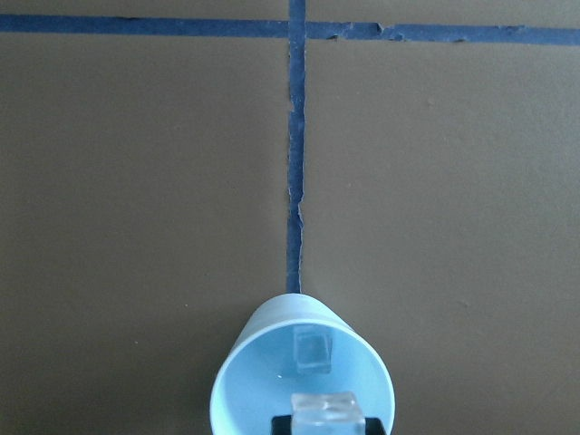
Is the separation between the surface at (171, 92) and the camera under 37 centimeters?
Yes

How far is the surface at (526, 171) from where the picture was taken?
About 25.6 centimeters

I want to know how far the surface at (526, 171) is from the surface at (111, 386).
About 28.4 centimeters

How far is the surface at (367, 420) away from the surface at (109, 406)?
About 18.2 centimeters

